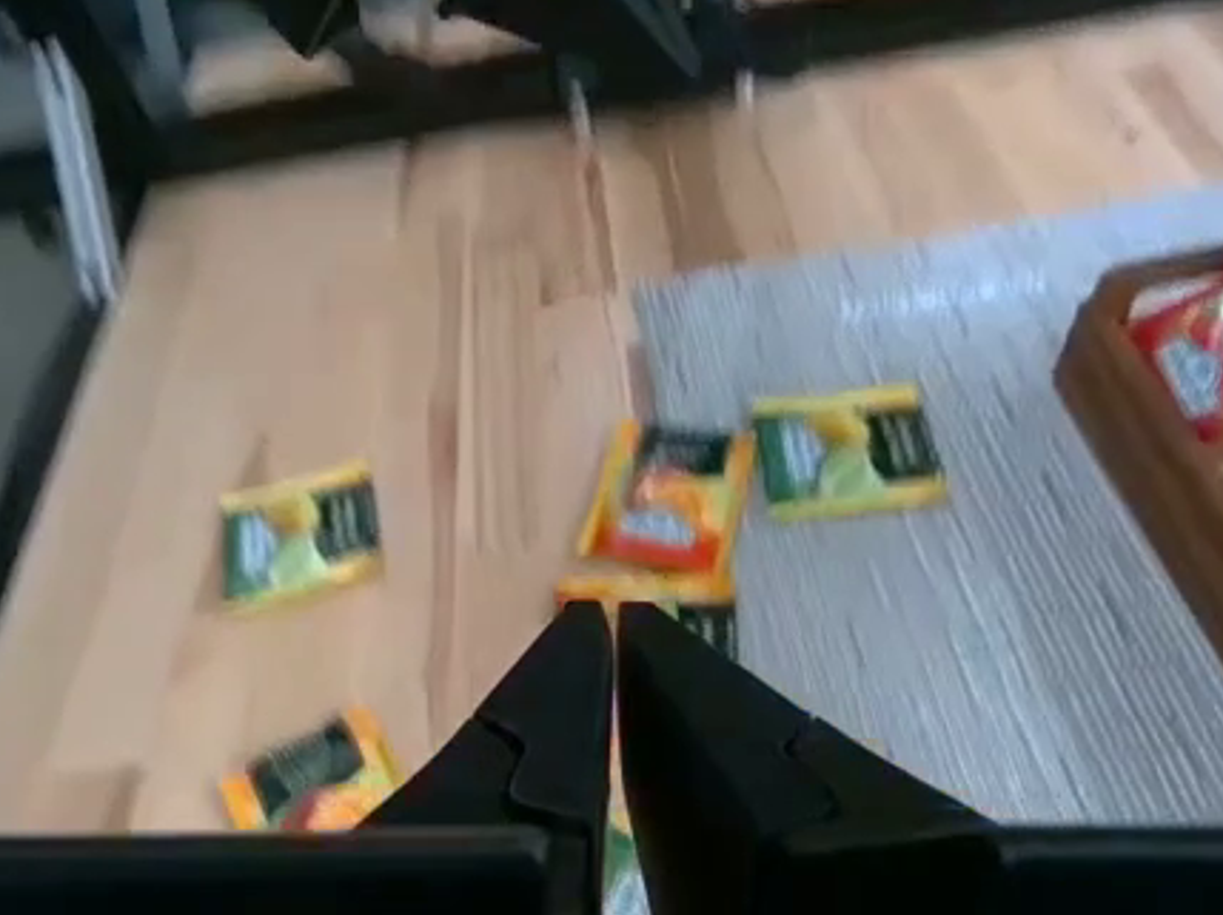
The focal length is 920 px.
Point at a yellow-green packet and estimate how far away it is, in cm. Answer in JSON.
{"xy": [850, 463], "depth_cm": 40.5}
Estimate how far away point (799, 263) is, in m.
0.49
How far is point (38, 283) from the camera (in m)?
0.61
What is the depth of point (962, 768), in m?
0.32
